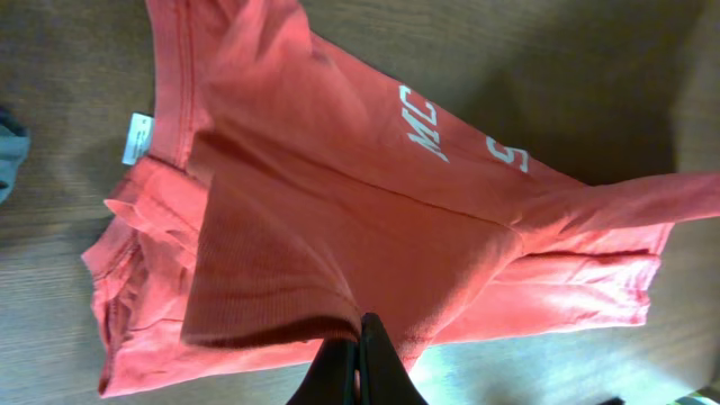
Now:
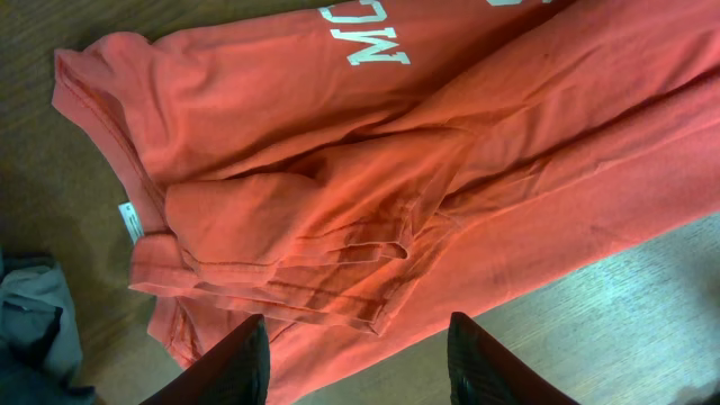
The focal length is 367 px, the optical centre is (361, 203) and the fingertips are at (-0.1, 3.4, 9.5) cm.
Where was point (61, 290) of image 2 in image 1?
[16, 163]
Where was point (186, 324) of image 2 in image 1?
[131, 262]
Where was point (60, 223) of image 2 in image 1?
[49, 89]
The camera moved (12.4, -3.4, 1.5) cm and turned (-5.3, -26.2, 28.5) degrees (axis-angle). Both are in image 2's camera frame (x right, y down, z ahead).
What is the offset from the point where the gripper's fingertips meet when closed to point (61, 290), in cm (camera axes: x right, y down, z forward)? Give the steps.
Same point in image 1: (16, 163)
Lens distortion: small
Without the rotation = (16, 163) rotated by (5.3, 26.2, -28.5) degrees = (254, 237)
Parallax in x = 254 - 61 = 193 px
Pixels from centre = 254 - 361 = -107 px
Depth = (focal length * move right - pixels from centre * move ahead) / parallax = (367 * 12.4 - (-107) * 1.5) / 193 = (4550.8 - (-160.5)) / 193 = 4711.3 / 193 = 24.4 cm
Right of the camera ≈ -20.3 cm
Down from the camera ≈ 5.9 cm
Offset = (right, down, depth) - fingertips = (-20.3, 5.9, 24.4) - (-0.1, 3.4, 9.5) = (-20.2, 2.5, 14.9) cm
Would closing now pinch that exact spot? no
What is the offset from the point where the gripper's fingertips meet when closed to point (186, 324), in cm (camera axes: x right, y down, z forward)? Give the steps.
Same point in image 1: (131, 262)
Lens distortion: small
Without the rotation = (131, 262) rotated by (5.3, 26.2, -28.5) degrees = (357, 272)
Parallax in x = 357 - 186 = 171 px
Pixels from centre = 357 - 361 = -4 px
Depth = (focal length * move right - pixels from centre * move ahead) / parallax = (367 * 12.4 - (-4) * 1.5) / 171 = (4550.8 - (-6)) / 171 = 4556.8 / 171 = 26.6 cm
Right of the camera ≈ -12.9 cm
Down from the camera ≈ 8.9 cm
Offset = (right, down, depth) - fingertips = (-12.9, 8.9, 26.6) - (-0.1, 3.4, 9.5) = (-12.8, 5.5, 17.1) cm
Would closing now pinch that exact spot? no
